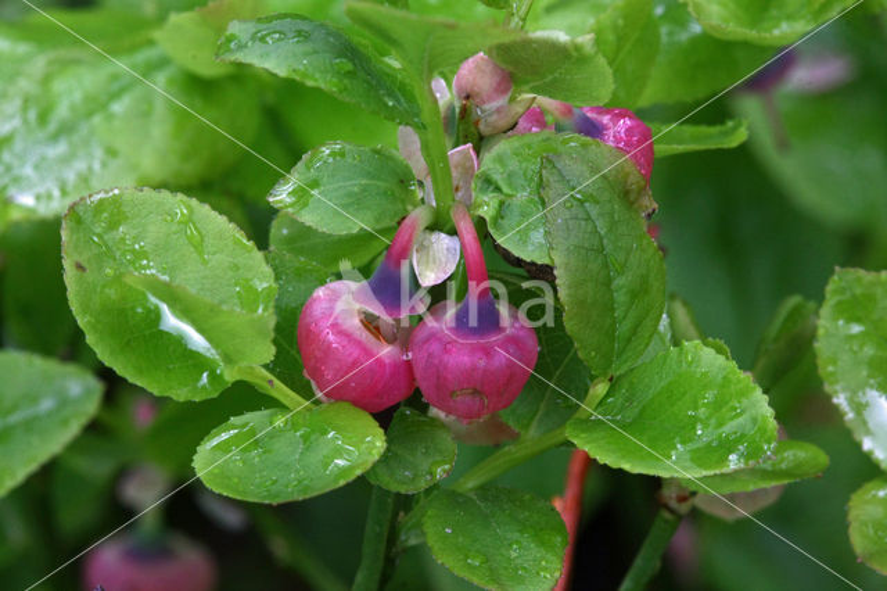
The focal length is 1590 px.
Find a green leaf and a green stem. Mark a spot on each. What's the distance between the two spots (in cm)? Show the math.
Green leaf: at (602, 267), depth ≈ 7.6 cm
Green stem: at (435, 154), depth ≈ 7.6 cm
Offset across the image ≈ 1.0 cm
Depth offset = 7.6 - 7.6 = 0.0 cm
Distance = sqrt(offset across the image^2 + depth offset^2) = sqrt(1.0^2 + 0.0^2) = 1.0 cm
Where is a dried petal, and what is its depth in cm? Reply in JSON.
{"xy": [435, 257], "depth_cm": 7.6}
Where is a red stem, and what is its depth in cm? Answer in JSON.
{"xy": [471, 253], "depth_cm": 7.3}
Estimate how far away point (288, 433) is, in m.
0.075
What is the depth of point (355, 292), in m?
0.076
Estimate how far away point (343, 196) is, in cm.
7.6
